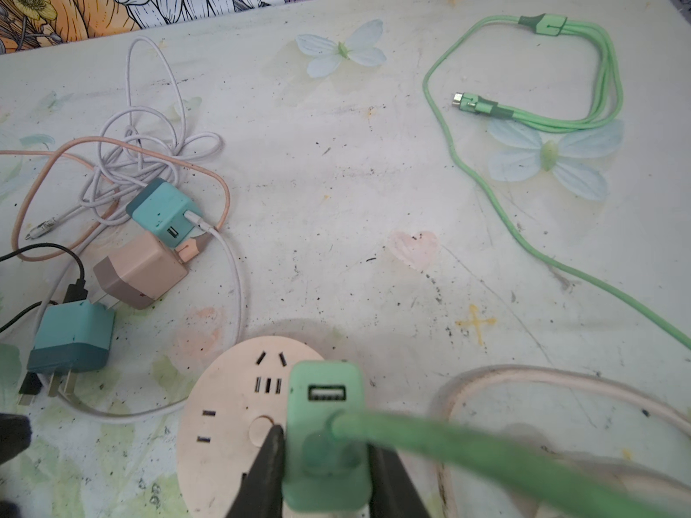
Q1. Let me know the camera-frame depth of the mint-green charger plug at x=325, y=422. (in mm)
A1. About 86 millimetres.

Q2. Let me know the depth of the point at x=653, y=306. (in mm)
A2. About 198 millimetres.

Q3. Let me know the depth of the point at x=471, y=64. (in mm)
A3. About 316 millimetres.

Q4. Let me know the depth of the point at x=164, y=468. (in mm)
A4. About 174 millimetres.

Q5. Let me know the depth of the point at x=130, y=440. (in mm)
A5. About 182 millimetres.

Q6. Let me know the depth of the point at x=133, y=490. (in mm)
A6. About 170 millimetres.

